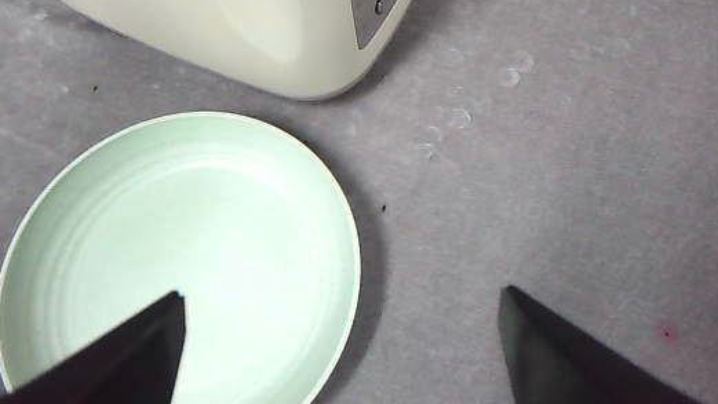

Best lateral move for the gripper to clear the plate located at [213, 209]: right.
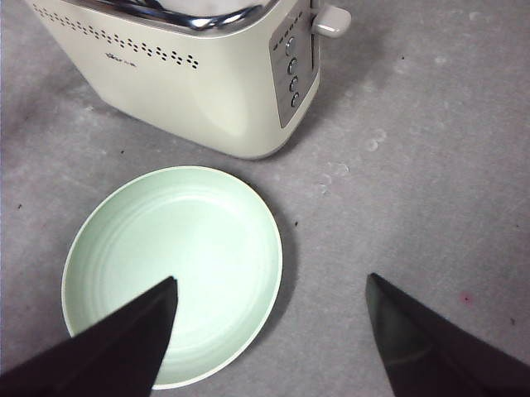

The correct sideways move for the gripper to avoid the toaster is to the right.
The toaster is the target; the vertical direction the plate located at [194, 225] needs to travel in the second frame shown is up.
